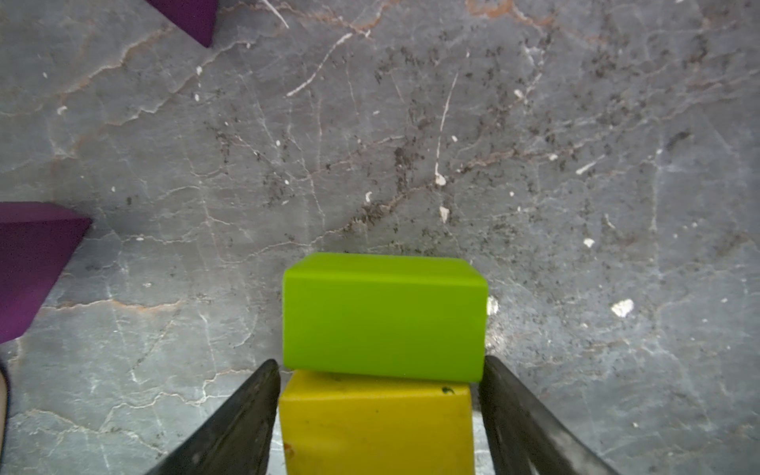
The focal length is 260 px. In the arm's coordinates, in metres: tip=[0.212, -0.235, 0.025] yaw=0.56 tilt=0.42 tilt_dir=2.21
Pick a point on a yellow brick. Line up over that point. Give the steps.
Yellow brick: at (376, 423)
Where the gripper would land: (379, 377)
Offset right in the picture: about 0.000 m
Offset up in the picture: about 0.000 m
Picture right, in the arm's axes = (cos(yaw), sin(yaw)) = (cos(0.56), sin(0.56)) = (0.847, 0.531)
Picture up, in the arm's axes = (-sin(yaw), cos(yaw)) = (-0.531, 0.847)
Move = offset right * picture right + offset up * picture up = 0.000 * (0.847, 0.531) + 0.000 * (-0.531, 0.847) = (0.000, 0.000) m
Goal = tip + move = (0.212, -0.235) + (0.000, 0.000) = (0.212, -0.235) m
Distance to move = sqrt(0.000^2 + 0.000^2) = 0.000 m
Lined up to begin with (within 0.02 m)? 0.000 < 0.02, so yes
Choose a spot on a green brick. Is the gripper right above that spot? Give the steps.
Green brick: at (384, 316)
Where the gripper would land: (379, 377)
Offset right in the picture: about 0.002 m
Offset up in the picture: about 0.028 m
Picture right, in the arm's axes = (cos(yaw), sin(yaw)) = (cos(0.56), sin(0.56)) = (0.847, 0.531)
Picture up, in the arm's axes = (-sin(yaw), cos(yaw)) = (-0.531, 0.847)
Move = offset right * picture right + offset up * picture up = 0.002 * (0.847, 0.531) + 0.028 * (-0.531, 0.847) = (-0.013, 0.025) m
Goal = tip + move = (0.212, -0.235) + (-0.013, 0.025) = (0.199, -0.210) m
Distance to move = sqrt((-0.013)^2 + 0.025^2) = 0.028 m
Lined up (within 0.02 m)? 0.028 >= 0.02, so no
